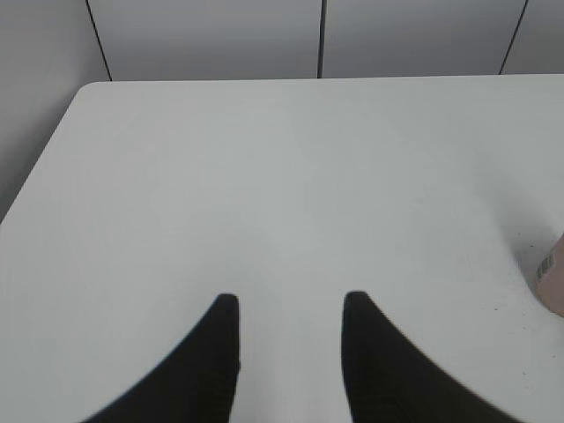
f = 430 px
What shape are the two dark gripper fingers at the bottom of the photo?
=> They are tapered, getting narrower toward their tips.
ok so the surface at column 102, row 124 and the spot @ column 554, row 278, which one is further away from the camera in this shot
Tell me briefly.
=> That's the surface at column 102, row 124.
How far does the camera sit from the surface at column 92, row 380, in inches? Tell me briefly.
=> Depth: 14.1 inches.
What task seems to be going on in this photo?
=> Perhaps reaching for an object
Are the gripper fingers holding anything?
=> No, there is nothing between the gripper fingers.
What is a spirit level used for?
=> A spirit level is used to check whether a surface is perfectly horizontal or vertical.
